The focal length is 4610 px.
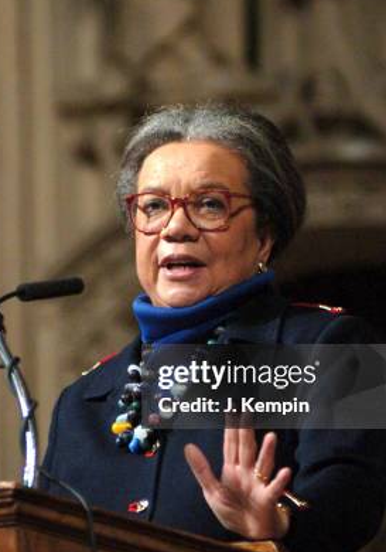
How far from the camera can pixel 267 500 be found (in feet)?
20.2

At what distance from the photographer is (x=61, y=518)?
5.71 meters

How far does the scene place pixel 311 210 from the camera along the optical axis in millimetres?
12952

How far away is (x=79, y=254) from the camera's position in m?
13.1

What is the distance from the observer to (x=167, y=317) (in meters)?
7.06

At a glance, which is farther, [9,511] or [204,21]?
[204,21]

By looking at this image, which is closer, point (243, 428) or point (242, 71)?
point (243, 428)

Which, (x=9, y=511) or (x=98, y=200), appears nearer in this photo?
(x=9, y=511)

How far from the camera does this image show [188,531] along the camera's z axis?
6.57 meters

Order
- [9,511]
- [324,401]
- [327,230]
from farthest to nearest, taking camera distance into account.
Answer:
[327,230]
[324,401]
[9,511]

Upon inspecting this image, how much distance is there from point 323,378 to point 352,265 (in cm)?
683

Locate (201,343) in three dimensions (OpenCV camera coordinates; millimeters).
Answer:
(13, 103, 7095)

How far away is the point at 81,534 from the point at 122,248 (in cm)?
738

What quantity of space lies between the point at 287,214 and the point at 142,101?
5792 millimetres

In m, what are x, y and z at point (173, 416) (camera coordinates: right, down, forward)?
(-0.03, 0.21, 6.98)

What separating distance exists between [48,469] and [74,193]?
6162mm

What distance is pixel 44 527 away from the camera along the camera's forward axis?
567 cm

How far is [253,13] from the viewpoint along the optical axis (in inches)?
533

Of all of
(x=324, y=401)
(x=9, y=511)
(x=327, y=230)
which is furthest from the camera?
(x=327, y=230)

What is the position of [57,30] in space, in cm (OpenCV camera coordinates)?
(-39, -71, 1341)

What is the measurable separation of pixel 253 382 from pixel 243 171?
1.51 ft

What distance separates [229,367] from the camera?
702 cm

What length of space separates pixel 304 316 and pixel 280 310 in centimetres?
6
